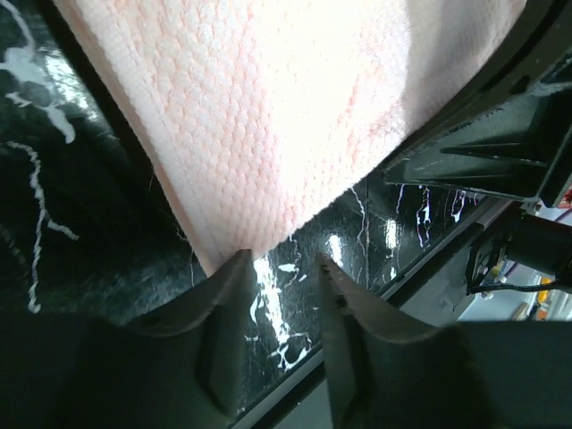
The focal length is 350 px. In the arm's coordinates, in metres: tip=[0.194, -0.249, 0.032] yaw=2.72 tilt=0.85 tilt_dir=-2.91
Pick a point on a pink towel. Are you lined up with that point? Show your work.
Pink towel: at (294, 108)
Going straight down, the gripper lands at: (267, 254)
Error right in the image ≈ 0.016 m
Error up in the image ≈ 0.061 m
Image right, in the arm's axes = (cos(yaw), sin(yaw)) = (cos(2.72), sin(2.72)) = (-0.912, 0.409)
Image up, in the arm's axes = (-sin(yaw), cos(yaw)) = (-0.409, -0.912)
Move = error right * image right + error up * image up = 0.016 * (-0.912, 0.409) + 0.061 * (-0.409, -0.912) = (-0.040, -0.049) m
New position = tip + move = (0.194, -0.249) + (-0.040, -0.049) = (0.154, -0.298) m
Distance to move = sqrt((-0.040)^2 + (-0.049)^2) = 0.063 m
Lined up (within 0.02 m)? 0.063 >= 0.02, so no
